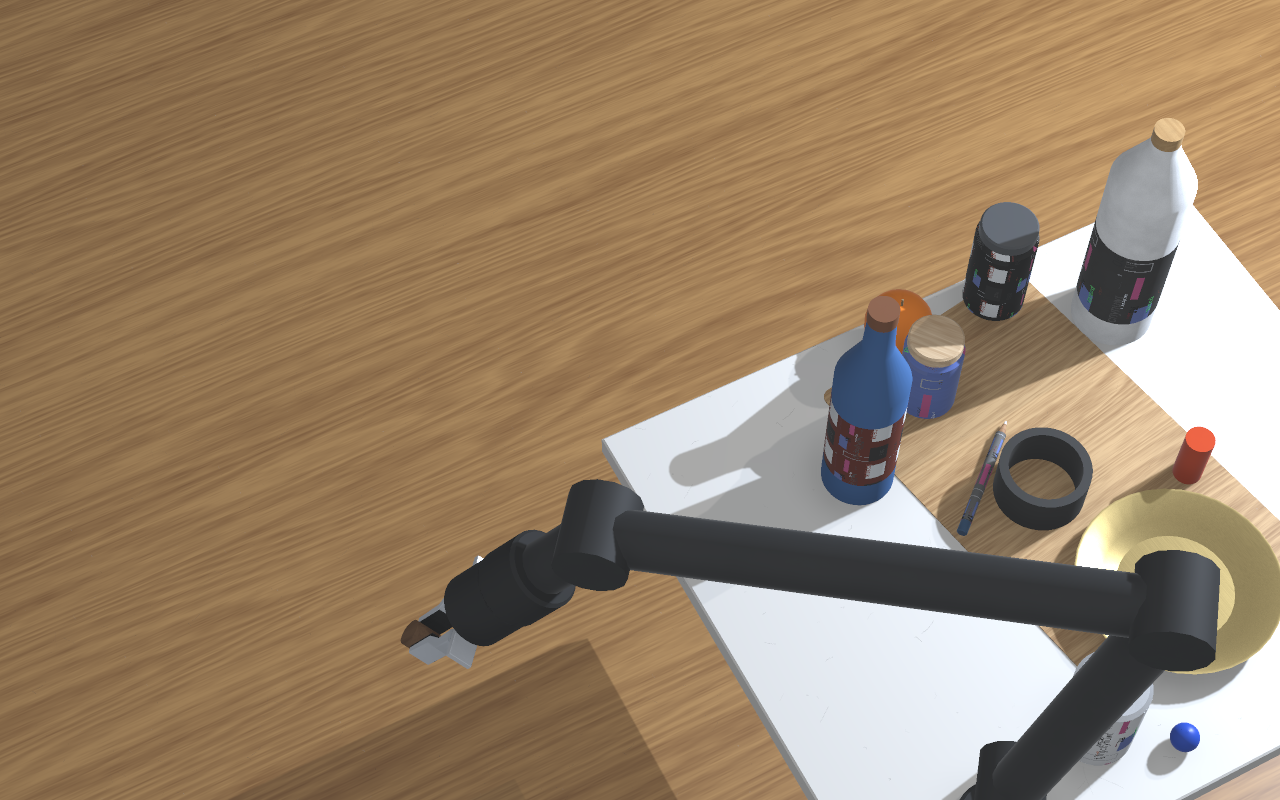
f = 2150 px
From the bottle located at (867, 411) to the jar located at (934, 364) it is 0.15m.
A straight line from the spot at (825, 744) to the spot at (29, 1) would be 2.18m long.
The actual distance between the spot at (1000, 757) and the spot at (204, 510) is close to 1.49m.
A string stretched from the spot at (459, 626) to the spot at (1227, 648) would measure 0.79m.
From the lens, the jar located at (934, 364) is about 2.18m away.
